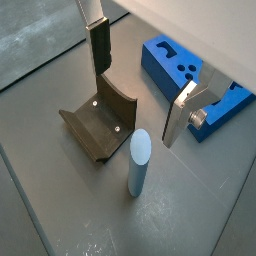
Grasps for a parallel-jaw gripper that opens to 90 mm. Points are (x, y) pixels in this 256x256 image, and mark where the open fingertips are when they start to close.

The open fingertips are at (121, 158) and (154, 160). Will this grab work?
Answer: Yes

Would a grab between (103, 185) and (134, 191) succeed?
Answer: No

